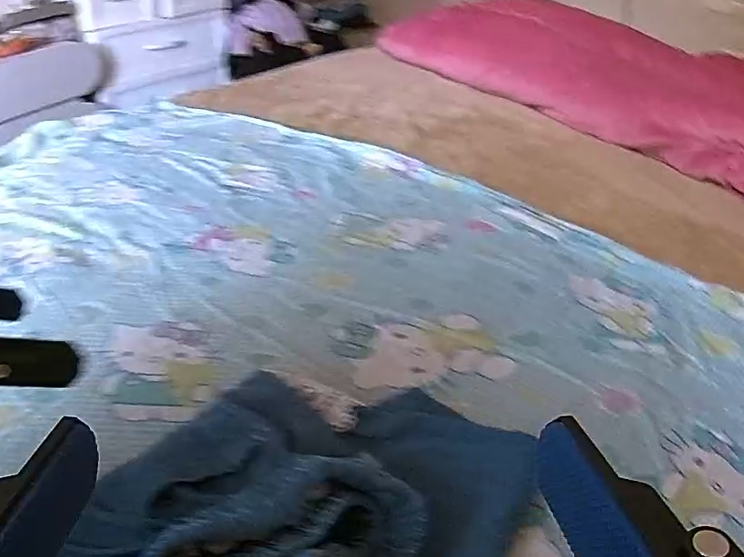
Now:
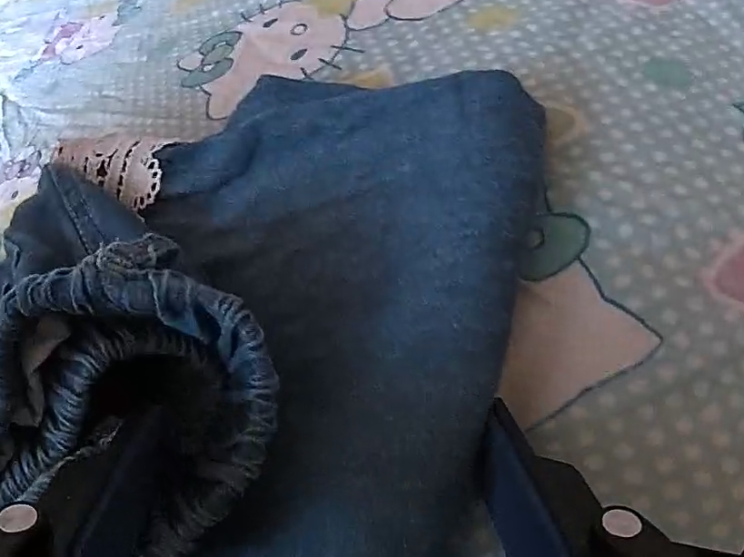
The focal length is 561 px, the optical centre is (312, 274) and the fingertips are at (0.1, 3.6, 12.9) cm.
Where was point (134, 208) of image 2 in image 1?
[330, 428]
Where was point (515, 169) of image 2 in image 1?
[528, 482]
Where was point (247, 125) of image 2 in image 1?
[406, 416]
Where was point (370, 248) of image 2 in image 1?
[461, 496]
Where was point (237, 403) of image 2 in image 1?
[394, 542]
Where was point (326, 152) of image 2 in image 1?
[446, 446]
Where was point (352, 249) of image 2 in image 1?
[453, 494]
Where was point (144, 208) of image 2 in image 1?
[338, 431]
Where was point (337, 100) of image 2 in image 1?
[455, 422]
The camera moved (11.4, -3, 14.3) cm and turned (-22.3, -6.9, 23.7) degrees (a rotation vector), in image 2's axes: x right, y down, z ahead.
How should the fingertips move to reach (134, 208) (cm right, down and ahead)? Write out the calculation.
In image 1: (330, 428)
Lens distortion: small
With the camera's turn undone = (330, 428) rotated by (22.3, 6.9, -23.7) degrees = (411, 178)
Parallax in x = 411 − 134 = 277 px
Pixels from centre = 411 − 312 = 99 px
Depth = (focal length × move right − pixels from centre × move ahead) ÷ parallax = (561 × 11.4 − 99 × 14.3) ÷ 277 = (6395.4 − 1415.7) ÷ 277 = 4979.7 ÷ 277 = 18.0 cm
Right of the camera ≈ -6.0 cm
Down from the camera ≈ -2.2 cm
Offset = (right, down, depth) − fingertips = (-6.0, -2.2, 18.0) − (0.1, 3.6, 12.9) = (-6.1, -5.8, 5.1) cm
Would the fingertips close on that exact spot? no
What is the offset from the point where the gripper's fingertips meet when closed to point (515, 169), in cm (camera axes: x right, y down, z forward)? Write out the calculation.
In image 1: (528, 482)
Lens distortion: too large to triangulate
Depth by eye ≈ 12.4 cm
Right of the camera ≈ 4.8 cm
Down from the camera ≈ -2.5 cm
Offset = (right, down, depth) − fingertips = (4.8, -2.5, 12.4) − (0.1, 3.6, 12.9) = (4.7, -6.1, -0.5) cm
Would the fingertips close on that exact spot? no
